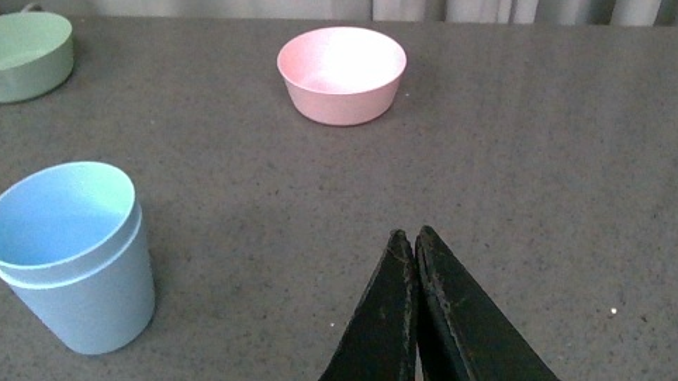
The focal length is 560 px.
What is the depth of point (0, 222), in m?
0.30
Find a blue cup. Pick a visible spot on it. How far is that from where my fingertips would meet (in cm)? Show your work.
Where the fingertips would meet: pixel (410, 243), depth ≈ 10.0 cm
Blue cup: pixel (64, 236), depth ≈ 33.6 cm
Ahead = object depth − fingertip depth = 33.6 − 10.0 = 23.6 cm
Right of the fingertips ≈ -19.1 cm
Down from the fingertips ≈ 5.0 cm
Distance = √(ahead² + right² + down²) = √(23.6² + (-19.1)² + 5.0²) = 30.8 cm
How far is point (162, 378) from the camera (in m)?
0.32
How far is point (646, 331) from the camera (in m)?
0.35
